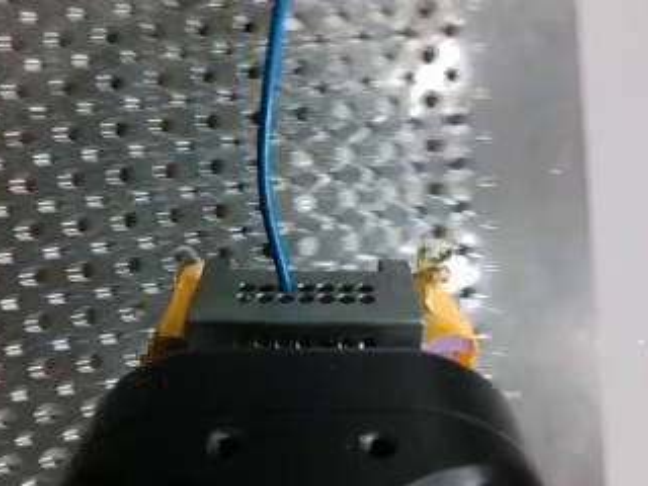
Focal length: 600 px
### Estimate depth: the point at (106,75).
The camera is 10.4 in from the point at (106,75).

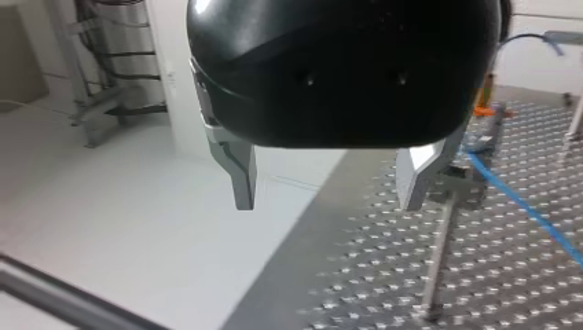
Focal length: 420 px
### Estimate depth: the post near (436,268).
The camera is 11.2 in from the post near (436,268).

